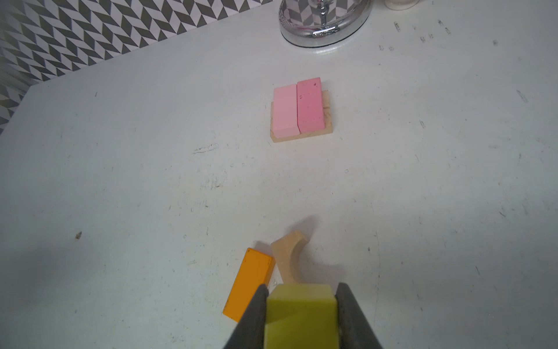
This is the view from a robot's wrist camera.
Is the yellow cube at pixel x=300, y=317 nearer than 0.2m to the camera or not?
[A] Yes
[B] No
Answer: A
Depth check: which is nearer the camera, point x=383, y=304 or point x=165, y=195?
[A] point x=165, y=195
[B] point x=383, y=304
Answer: B
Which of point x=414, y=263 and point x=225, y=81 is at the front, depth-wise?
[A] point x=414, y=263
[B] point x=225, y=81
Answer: A
